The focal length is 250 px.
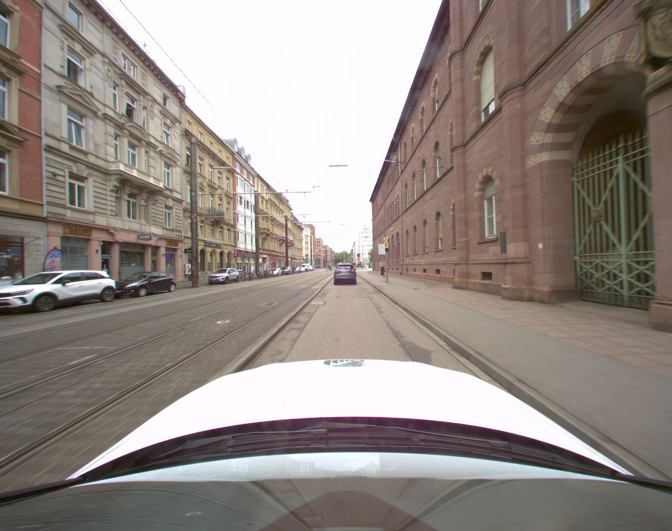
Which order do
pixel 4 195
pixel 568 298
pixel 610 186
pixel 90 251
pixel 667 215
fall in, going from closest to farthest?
1. pixel 667 215
2. pixel 610 186
3. pixel 568 298
4. pixel 4 195
5. pixel 90 251

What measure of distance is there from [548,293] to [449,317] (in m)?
3.84

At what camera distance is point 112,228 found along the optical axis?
17514mm

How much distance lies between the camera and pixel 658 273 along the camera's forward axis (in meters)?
4.66

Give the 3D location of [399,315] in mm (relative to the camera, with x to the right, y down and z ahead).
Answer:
(1769, 1540, 7610)

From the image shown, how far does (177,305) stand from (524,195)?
13.5 metres

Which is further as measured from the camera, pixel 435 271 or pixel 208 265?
pixel 208 265

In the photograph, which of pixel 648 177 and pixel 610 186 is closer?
pixel 648 177

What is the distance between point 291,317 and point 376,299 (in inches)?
199

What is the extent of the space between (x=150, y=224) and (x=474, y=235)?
2440cm

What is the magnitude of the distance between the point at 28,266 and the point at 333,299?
1601 centimetres

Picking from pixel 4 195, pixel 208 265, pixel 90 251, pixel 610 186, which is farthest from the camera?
pixel 208 265

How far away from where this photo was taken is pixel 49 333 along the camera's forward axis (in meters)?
5.96

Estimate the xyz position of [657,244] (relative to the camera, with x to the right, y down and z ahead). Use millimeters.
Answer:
(5891, -364, 4674)

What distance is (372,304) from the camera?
9761mm

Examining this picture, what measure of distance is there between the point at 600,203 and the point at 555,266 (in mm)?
2728

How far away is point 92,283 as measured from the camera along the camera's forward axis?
1169 centimetres

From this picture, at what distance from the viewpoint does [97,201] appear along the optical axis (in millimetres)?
16834

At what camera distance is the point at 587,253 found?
24.7 ft

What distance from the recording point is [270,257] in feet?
179

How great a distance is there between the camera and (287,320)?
6.68 metres

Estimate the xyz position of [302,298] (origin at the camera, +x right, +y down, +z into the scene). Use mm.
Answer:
(-1742, 1518, 11405)

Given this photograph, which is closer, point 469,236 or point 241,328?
point 241,328
